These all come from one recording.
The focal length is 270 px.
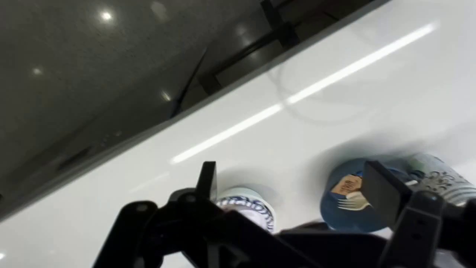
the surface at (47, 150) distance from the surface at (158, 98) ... 86.9 cm
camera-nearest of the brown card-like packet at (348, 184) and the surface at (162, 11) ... The brown card-like packet at (348, 184)
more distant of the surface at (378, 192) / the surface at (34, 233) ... The surface at (34, 233)
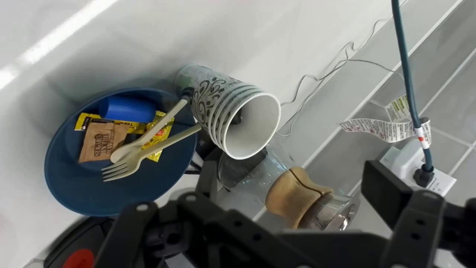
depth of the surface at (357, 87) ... 61.7 cm
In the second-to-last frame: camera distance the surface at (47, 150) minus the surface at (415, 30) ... 134.2 cm
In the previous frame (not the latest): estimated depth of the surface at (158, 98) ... 152.3 cm
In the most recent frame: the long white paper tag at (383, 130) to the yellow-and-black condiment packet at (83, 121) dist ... 43.5 cm
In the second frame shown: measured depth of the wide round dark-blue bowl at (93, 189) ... 34.8 cm
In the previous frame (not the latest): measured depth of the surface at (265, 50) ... 58.5 cm
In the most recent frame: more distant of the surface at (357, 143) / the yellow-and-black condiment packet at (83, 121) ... The surface at (357, 143)
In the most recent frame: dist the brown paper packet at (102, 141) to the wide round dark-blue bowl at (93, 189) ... 6.3 cm
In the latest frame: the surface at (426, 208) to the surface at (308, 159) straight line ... 46.7 cm
